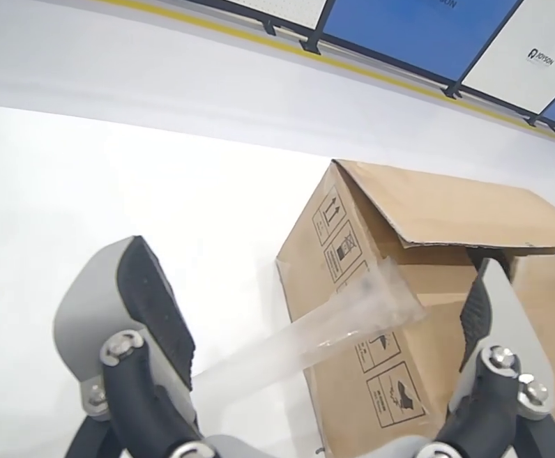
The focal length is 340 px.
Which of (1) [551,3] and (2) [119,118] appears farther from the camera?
(1) [551,3]

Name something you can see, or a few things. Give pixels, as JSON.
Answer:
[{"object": "clear tape strip", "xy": [309, 331]}]

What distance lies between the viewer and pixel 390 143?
201.3cm

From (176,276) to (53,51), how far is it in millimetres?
1661

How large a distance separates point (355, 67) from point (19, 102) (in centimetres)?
208.7

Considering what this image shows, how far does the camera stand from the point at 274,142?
1.635 m

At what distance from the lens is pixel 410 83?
2704 millimetres

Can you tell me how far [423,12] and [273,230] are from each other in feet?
8.697

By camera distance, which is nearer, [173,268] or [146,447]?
[146,447]

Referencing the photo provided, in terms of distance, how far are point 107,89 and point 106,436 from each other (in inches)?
66.40

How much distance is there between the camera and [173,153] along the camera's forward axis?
46.6cm

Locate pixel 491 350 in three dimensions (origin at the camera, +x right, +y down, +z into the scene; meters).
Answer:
(0.055, 0.032, 0.079)

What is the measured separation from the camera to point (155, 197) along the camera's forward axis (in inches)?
16.24

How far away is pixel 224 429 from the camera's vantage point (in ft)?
0.920

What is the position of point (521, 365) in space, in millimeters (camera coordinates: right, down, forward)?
(63, 35, 76)

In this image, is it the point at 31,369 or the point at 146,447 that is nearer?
the point at 146,447

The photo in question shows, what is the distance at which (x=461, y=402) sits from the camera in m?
0.073

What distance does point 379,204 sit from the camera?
0.232 metres
